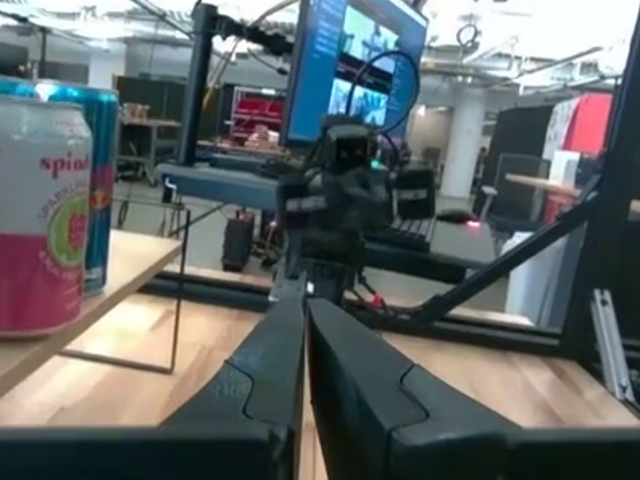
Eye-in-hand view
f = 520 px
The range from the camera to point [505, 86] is 4206 millimetres.
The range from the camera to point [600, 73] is 4083 millimetres.
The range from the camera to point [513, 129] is 3996 millimetres.
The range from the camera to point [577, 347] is 784 millimetres.
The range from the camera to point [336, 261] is 778 millimetres.
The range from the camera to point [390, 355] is 80 millimetres.
